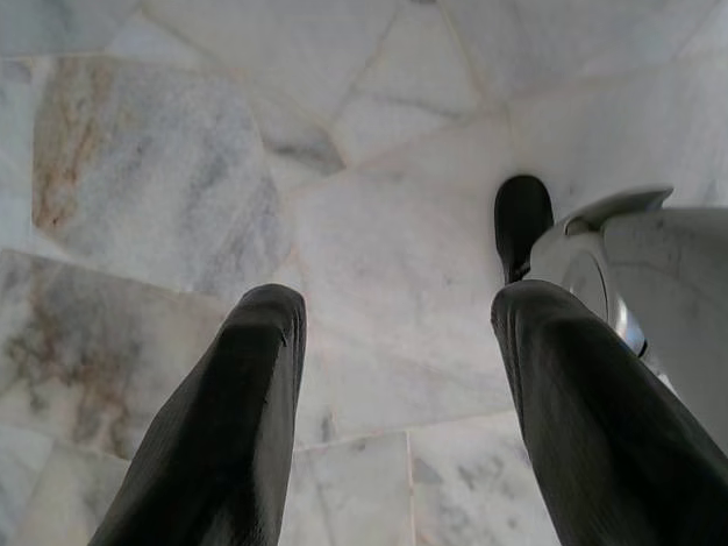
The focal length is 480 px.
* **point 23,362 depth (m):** 0.776
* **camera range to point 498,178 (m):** 0.596
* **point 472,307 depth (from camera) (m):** 0.633
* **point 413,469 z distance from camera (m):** 0.684
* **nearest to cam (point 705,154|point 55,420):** point 705,154
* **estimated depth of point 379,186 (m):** 0.625
